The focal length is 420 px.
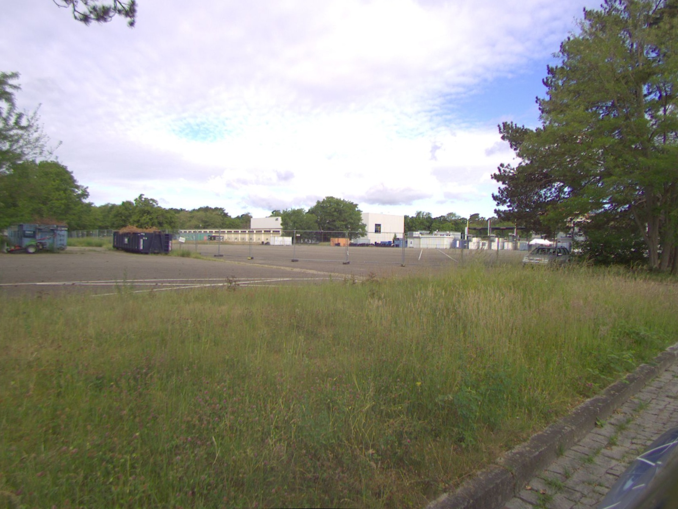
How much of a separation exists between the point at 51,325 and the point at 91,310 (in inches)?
29.9

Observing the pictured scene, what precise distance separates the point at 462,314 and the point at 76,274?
10643 mm

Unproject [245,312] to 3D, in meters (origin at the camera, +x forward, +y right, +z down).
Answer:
(6.02, -1.36, 0.81)

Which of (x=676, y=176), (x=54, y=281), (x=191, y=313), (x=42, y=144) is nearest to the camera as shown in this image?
(x=191, y=313)

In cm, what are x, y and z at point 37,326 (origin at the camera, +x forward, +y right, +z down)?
(469, -351, 81)

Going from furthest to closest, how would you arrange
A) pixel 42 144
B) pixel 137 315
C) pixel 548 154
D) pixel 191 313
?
pixel 548 154
pixel 42 144
pixel 191 313
pixel 137 315

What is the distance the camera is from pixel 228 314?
6.09 meters

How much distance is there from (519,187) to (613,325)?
84.5 feet

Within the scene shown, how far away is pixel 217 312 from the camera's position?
5.87 metres

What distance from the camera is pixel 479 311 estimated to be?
553 cm

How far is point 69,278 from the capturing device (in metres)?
10.6

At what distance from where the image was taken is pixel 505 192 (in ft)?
100

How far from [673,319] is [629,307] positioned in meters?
2.11

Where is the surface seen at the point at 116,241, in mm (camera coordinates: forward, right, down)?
(33605, -18355, -986)

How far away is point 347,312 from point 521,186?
86.7ft

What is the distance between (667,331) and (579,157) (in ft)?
64.2

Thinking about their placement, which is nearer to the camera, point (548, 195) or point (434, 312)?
point (434, 312)

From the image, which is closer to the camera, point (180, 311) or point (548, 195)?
point (180, 311)

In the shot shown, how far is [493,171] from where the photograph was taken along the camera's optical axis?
31.3 meters

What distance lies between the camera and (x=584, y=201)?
75.6 feet

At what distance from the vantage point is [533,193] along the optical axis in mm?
29621

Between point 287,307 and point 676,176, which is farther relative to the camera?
point 676,176

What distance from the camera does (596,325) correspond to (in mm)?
5994
